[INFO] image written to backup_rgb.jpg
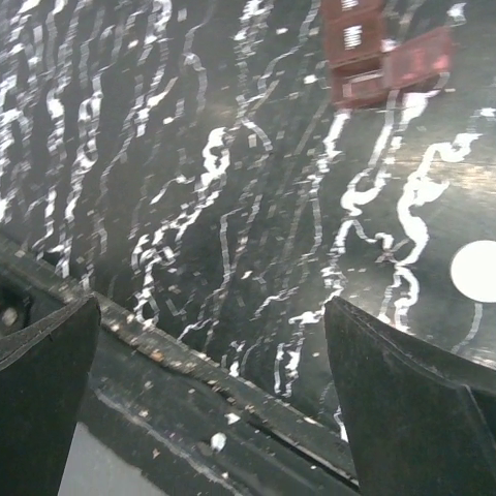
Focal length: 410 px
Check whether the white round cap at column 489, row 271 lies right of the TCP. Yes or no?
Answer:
Yes
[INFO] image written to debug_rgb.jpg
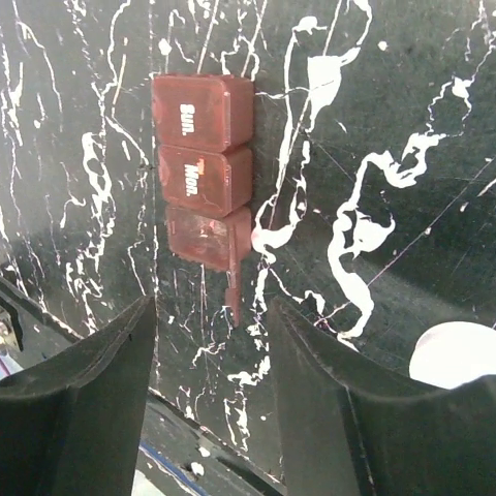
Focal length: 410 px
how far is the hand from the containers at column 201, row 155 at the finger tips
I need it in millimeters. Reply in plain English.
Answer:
Close to 64 millimetres.
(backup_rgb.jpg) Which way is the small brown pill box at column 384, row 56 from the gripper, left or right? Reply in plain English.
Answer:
Right, judging by the image.
